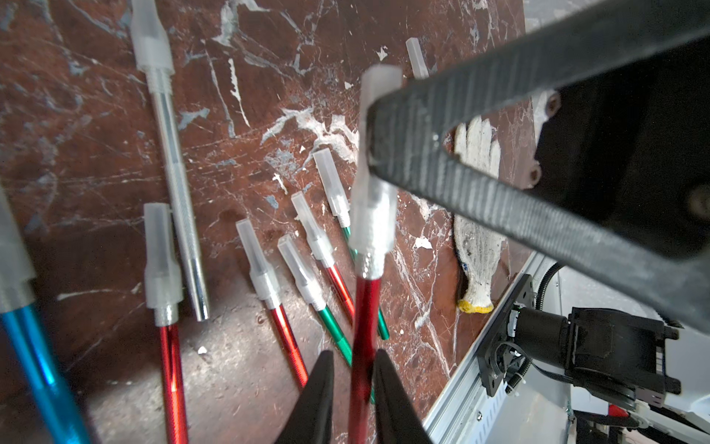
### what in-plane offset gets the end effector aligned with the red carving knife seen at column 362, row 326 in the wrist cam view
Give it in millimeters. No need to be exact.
right by 3, up by 28

